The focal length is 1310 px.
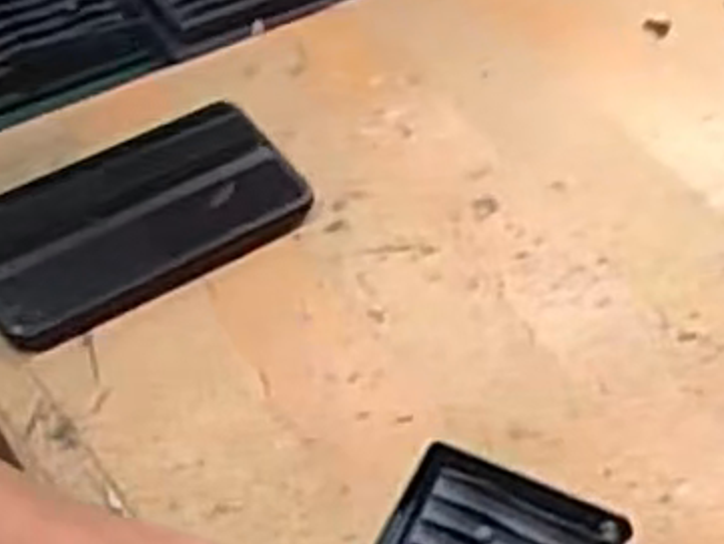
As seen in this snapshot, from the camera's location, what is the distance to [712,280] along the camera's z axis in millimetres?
632

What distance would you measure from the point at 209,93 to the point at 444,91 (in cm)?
12.7

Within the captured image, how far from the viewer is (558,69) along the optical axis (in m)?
0.723

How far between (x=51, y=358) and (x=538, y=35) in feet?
1.146

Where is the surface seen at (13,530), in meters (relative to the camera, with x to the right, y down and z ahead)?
(-0.107, 0.080, 0.398)

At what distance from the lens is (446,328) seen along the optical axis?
1.928 ft

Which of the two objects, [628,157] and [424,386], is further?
[628,157]

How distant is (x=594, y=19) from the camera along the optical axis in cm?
75.4

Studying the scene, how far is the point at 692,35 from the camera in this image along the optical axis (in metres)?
0.755

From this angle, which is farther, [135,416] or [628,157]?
[628,157]

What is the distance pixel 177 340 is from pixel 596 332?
0.619ft

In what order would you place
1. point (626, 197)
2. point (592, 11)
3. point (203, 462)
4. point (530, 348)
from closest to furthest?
point (203, 462)
point (530, 348)
point (626, 197)
point (592, 11)

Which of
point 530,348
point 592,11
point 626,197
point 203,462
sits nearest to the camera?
point 203,462

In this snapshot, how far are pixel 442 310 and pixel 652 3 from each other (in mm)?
280

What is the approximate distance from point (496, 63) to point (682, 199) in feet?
0.421

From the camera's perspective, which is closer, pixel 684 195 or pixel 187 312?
pixel 187 312

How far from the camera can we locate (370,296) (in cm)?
59.2

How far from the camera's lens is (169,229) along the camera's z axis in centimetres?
59.6

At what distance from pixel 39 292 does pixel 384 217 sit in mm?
170

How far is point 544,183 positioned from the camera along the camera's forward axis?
2.160ft

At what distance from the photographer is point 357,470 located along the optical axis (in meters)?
0.531

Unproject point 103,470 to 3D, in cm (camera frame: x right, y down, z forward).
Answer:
(-10.2, 7.9, 51.5)

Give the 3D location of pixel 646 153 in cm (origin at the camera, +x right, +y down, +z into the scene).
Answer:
(14.4, -6.0, 67.9)
